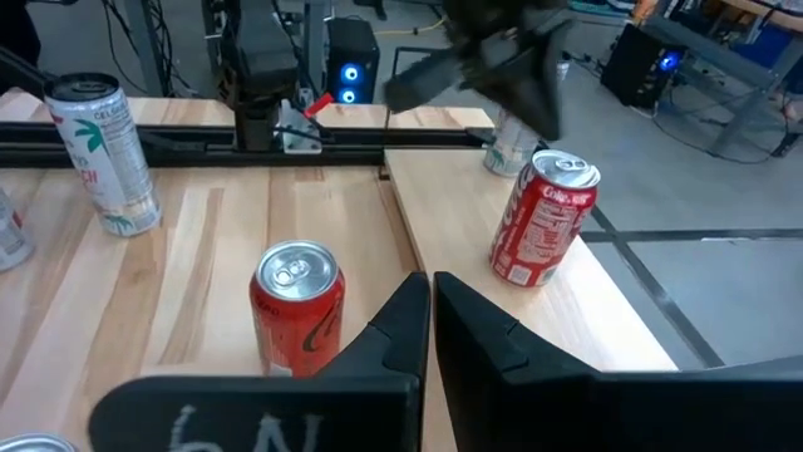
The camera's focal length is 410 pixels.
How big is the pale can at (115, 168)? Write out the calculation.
Actual span ≈ 15.8 cm
Opposite edges: (74, 74), (142, 231)
Span in pixels = √((142 - 74)² + (231 - 74)²) = 171 px
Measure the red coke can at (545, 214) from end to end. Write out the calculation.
Actual span ≈ 12.9 cm
Opposite edges: (518, 283), (570, 154)
Span in pixels = √((570 - 518)² + (283 - 154)²) = 139 px
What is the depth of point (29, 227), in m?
0.419
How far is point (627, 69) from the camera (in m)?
3.068
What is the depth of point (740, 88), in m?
2.927
